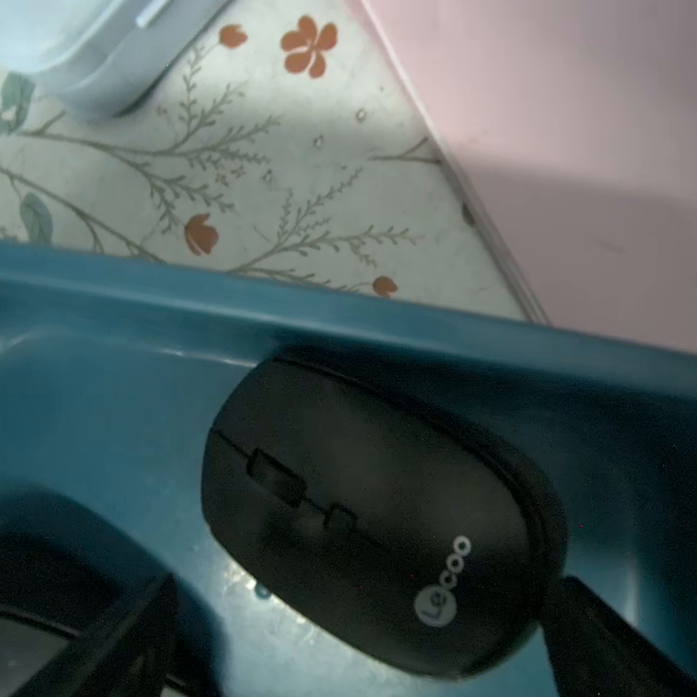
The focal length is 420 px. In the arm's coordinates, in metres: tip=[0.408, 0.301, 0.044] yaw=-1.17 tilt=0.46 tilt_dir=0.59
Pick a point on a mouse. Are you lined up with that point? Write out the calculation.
Mouse: at (380, 512)
Spot straight below the gripper: (367, 589)
Offset right in the picture ≈ 0.003 m
Offset up in the picture ≈ 0.018 m
Picture right, in the arm's axes = (cos(yaw), sin(yaw)) = (cos(-1.17), sin(-1.17)) = (0.390, -0.921)
Picture up, in the arm's axes = (-sin(yaw), cos(yaw)) = (0.921, 0.390)
Move = offset right × picture right + offset up × picture up = 0.003 × (0.390, -0.921) + 0.018 × (0.921, 0.390) = (0.018, 0.004) m
Goal = tip + move = (0.408, 0.301) + (0.018, 0.004) = (0.426, 0.305) m
Length of the move = √(0.018² + 0.004²) = 0.018 m
Lined up (within 0.02 m)? 0.018 < 0.02, so yes
